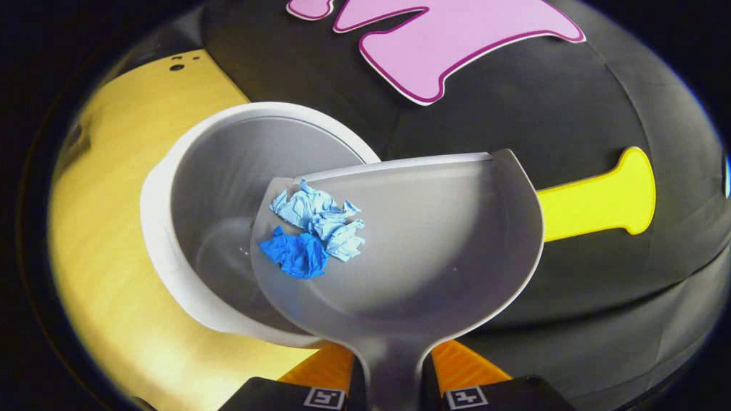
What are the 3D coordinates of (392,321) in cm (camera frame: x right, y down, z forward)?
(1.5, 8.0, 12.3)

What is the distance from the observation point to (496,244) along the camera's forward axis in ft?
0.45

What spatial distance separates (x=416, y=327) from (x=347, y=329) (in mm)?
39

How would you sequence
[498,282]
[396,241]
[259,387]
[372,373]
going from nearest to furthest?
[259,387]
[372,373]
[498,282]
[396,241]

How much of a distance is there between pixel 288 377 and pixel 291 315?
1.68 inches

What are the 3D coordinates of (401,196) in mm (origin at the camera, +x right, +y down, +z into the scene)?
(27, -8, 174)

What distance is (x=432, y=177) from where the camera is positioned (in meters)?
0.17

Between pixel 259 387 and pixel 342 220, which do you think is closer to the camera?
pixel 259 387

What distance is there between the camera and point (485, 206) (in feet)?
0.50

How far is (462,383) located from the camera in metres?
0.06

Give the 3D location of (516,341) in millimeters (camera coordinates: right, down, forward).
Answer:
(424, 429, 440)

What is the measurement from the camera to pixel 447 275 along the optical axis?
139mm

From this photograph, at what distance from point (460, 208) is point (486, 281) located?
0.06 meters

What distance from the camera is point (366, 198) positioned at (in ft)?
0.59

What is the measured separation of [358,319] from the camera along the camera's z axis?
129mm

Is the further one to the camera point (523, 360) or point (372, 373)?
point (523, 360)

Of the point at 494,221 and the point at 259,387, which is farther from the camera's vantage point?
the point at 494,221

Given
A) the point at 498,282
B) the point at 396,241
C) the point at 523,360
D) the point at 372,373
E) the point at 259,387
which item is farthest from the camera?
the point at 523,360

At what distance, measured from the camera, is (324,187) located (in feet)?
0.64

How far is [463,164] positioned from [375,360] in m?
0.17

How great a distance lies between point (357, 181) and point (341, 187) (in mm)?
15

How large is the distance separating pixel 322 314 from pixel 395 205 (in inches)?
3.99

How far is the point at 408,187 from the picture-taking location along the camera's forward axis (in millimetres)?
175
